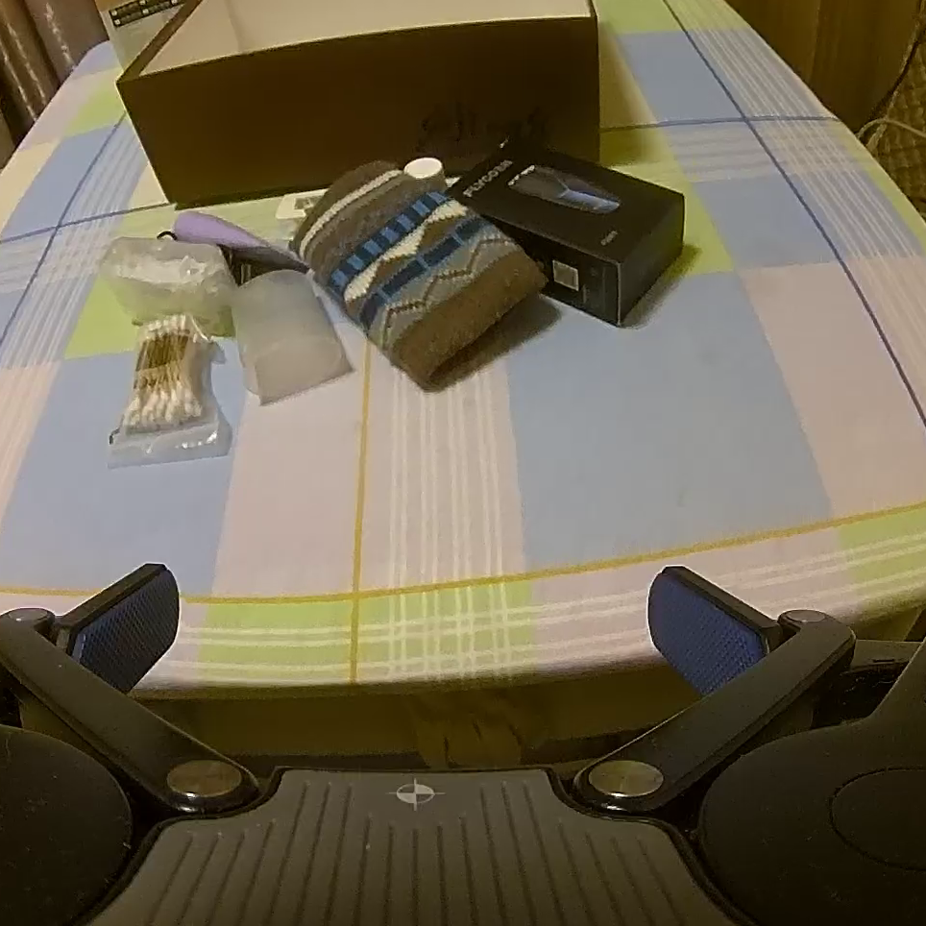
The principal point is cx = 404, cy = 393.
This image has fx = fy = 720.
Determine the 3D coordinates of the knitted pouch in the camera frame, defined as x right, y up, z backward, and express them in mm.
(1, 72, -387)
